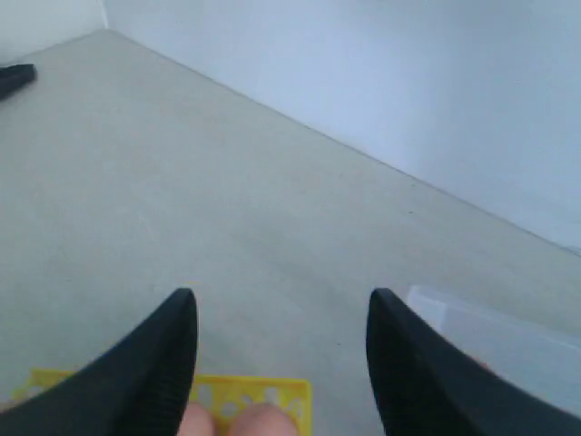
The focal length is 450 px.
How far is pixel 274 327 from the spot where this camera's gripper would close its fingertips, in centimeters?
26.2

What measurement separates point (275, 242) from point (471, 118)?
0.22 metres

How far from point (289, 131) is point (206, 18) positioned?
0.20 metres

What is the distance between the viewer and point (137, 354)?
0.08 meters

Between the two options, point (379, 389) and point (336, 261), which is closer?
point (379, 389)

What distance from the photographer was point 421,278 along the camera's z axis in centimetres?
40.6

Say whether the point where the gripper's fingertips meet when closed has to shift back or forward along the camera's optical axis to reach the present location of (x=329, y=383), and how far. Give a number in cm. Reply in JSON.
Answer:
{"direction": "forward", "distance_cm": 21.6}

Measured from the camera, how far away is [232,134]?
1.899ft

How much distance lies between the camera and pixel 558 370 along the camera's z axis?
1.116 feet

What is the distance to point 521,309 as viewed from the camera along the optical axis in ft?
1.25

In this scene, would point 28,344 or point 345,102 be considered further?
point 345,102

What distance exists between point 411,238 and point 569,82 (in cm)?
18.6

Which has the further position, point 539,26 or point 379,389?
point 539,26

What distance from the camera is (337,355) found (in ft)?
1.16

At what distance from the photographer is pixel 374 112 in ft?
1.65

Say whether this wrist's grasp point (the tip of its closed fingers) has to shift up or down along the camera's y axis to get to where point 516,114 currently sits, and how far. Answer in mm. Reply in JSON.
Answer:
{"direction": "up", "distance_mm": 107}

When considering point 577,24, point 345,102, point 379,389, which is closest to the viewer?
point 379,389

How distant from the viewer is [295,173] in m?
0.52

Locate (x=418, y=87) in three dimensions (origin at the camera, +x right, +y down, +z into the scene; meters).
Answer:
(0.130, -0.112, 0.449)

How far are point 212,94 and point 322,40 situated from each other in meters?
0.21

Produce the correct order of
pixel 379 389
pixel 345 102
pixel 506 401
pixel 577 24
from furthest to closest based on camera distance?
pixel 345 102 > pixel 577 24 > pixel 379 389 > pixel 506 401

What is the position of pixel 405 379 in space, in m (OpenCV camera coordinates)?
(0.023, 0.035, 0.089)

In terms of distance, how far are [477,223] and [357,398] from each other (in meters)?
0.23

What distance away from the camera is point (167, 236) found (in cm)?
44.6

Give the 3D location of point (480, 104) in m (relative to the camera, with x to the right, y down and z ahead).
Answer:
(0.177, -0.088, 0.415)

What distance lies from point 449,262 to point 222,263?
0.21 metres

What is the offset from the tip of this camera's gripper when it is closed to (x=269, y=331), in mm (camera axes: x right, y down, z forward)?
(-16, 76, 249)
